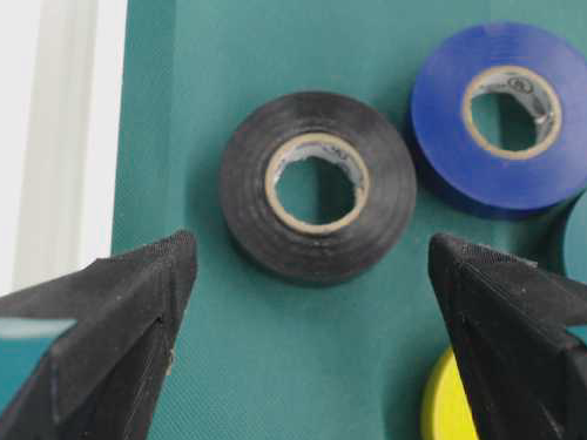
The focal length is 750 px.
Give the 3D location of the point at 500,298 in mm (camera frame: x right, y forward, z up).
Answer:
(32, 115, -12)

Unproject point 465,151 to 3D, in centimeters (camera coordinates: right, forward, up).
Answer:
(6.3, 27.2, 2.5)

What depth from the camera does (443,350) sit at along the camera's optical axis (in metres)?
0.27

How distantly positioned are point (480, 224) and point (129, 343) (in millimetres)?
187

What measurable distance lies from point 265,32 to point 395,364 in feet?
0.46

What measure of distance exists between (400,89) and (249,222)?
0.282 feet

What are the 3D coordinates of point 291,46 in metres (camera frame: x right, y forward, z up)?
(-0.001, 0.298, 0.069)

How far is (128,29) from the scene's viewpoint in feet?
0.96

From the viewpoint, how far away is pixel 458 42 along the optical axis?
284mm

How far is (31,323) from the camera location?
4.11 inches

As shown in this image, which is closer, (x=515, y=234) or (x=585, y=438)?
(x=585, y=438)

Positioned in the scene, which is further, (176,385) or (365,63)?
(365,63)

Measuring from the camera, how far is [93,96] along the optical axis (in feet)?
0.78

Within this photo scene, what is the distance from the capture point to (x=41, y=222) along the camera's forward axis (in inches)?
10.49

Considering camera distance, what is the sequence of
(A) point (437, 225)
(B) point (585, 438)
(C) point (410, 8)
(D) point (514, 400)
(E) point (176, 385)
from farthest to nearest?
1. (C) point (410, 8)
2. (A) point (437, 225)
3. (E) point (176, 385)
4. (D) point (514, 400)
5. (B) point (585, 438)

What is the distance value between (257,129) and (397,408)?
0.363ft

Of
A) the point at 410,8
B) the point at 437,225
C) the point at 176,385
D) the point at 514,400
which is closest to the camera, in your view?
the point at 514,400

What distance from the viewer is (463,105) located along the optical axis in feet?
0.91

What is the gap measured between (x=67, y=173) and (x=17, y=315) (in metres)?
0.17

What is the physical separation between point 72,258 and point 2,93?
3.41 inches

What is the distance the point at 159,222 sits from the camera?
0.898 ft

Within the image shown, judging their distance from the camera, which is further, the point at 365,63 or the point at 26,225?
the point at 365,63

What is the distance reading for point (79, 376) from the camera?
0.348 feet
